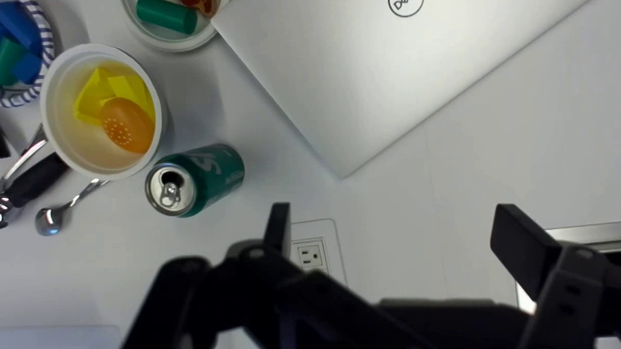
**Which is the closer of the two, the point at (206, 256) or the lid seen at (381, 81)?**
lid seen at (381, 81)

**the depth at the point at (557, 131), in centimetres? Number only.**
40.4

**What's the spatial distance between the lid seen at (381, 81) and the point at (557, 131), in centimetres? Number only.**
19.9

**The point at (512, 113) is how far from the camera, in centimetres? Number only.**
40.8

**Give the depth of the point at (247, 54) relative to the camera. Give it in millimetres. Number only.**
440

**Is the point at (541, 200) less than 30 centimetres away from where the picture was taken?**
No

